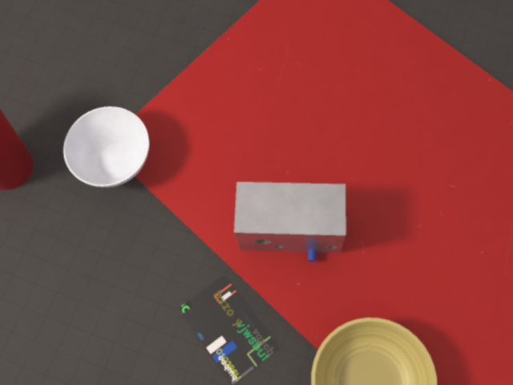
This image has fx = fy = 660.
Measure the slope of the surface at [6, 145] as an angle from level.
84 degrees

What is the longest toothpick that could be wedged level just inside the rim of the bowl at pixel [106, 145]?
79mm

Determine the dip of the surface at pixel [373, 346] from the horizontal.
33 degrees

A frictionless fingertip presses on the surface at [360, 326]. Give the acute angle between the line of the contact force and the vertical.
68 degrees

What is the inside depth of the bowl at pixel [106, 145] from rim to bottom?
38mm

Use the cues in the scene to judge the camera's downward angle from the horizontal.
71 degrees

